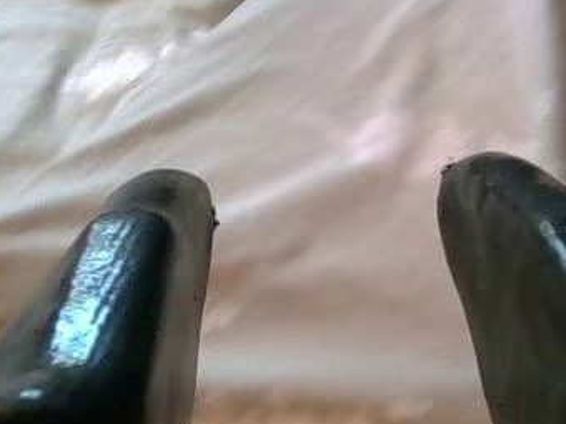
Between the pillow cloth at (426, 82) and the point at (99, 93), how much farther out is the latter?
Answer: Roughly 19.0 cm.
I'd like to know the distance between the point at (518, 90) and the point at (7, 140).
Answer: Roughly 37.6 cm.
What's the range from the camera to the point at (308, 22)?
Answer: Roughly 41.0 cm.
